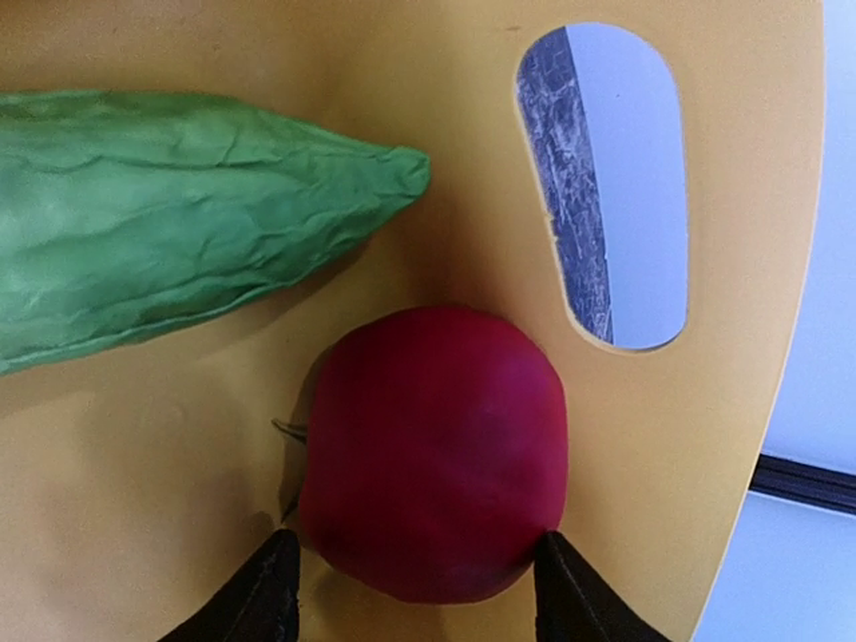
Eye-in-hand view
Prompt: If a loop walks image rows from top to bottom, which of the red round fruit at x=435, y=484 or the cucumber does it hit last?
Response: the red round fruit

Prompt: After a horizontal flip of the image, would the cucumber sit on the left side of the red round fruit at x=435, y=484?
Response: no

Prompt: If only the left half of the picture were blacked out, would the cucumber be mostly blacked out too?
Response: yes

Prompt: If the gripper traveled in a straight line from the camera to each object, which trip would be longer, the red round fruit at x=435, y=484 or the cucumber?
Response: the red round fruit

